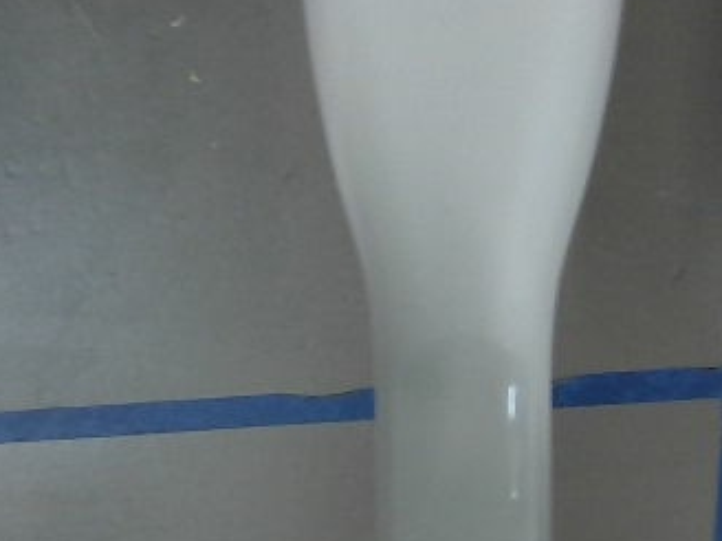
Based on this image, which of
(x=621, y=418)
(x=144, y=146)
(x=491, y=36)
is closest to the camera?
(x=491, y=36)

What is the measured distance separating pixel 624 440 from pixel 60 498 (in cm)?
16.1

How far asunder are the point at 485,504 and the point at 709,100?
14.4 centimetres

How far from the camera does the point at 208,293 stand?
0.873ft

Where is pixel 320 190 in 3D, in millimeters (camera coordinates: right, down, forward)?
(-10, -20, 253)

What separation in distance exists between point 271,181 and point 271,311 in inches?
1.40

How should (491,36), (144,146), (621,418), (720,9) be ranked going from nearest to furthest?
(491,36)
(720,9)
(144,146)
(621,418)

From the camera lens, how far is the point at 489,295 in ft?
0.424

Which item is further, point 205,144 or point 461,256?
point 205,144

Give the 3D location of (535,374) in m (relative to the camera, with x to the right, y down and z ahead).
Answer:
(0.023, 0.014, 0.134)

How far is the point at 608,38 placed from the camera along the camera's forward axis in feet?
0.416

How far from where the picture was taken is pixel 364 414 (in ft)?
0.913

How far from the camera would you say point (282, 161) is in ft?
0.824

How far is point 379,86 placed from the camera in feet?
0.410

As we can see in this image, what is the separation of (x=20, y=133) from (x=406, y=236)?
6.10 inches

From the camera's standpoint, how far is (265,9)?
0.778 feet

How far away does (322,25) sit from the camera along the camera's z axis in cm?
12.8

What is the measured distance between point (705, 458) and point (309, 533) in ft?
0.375

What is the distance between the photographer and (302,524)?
0.293 meters

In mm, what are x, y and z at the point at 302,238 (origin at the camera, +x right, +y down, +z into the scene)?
(-15, -8, 259)

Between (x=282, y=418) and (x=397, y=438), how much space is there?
5.90 inches

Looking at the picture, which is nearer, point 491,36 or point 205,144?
point 491,36

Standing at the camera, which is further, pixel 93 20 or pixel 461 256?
pixel 93 20
